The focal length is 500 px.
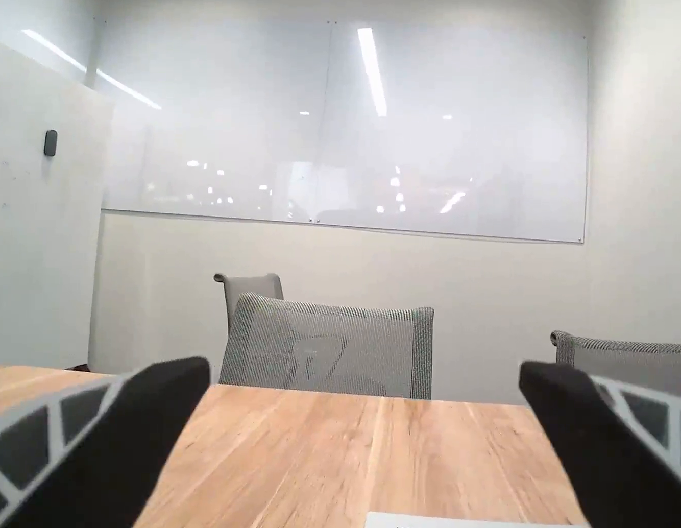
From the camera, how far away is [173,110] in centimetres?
296.6

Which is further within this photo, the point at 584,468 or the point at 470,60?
the point at 470,60

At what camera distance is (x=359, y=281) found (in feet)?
9.14

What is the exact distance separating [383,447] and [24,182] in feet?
7.45

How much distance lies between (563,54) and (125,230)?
9.186ft

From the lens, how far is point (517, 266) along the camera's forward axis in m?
2.67

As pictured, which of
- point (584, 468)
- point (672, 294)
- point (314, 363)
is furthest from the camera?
point (672, 294)

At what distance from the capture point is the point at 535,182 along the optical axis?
2680 millimetres

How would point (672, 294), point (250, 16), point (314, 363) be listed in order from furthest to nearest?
point (250, 16), point (672, 294), point (314, 363)

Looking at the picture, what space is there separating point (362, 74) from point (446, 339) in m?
1.59

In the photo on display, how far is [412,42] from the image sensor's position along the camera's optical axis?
2791mm

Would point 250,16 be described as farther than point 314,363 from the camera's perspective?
Yes

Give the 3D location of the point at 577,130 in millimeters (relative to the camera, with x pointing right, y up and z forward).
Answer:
(1339, 751, 2656)

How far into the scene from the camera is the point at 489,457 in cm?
66.7

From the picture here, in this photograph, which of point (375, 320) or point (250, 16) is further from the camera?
point (250, 16)

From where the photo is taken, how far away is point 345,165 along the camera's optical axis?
2818 millimetres

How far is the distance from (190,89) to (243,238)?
982 mm

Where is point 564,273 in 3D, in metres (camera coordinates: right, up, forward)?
(1.229, -0.060, 2.639)

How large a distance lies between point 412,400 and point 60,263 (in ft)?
7.51

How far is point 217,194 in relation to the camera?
2.91 m

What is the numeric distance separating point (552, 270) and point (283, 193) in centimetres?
157.5

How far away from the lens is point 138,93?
3002 millimetres

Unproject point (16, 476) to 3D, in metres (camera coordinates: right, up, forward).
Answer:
(-0.046, -0.030, 0.066)
